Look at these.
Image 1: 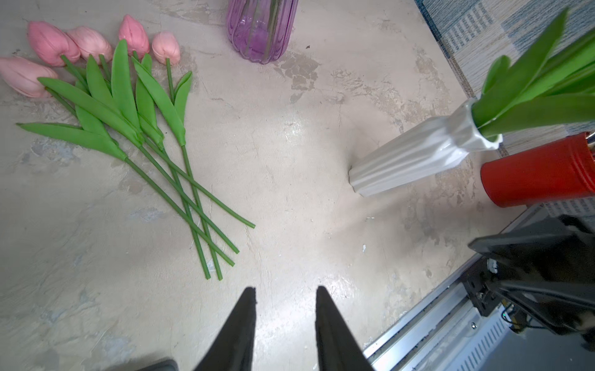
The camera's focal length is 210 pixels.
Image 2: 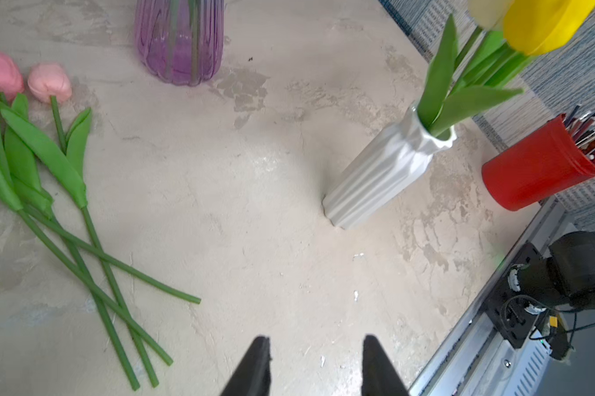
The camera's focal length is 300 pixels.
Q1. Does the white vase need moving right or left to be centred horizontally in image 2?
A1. left

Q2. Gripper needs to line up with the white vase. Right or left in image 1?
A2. right

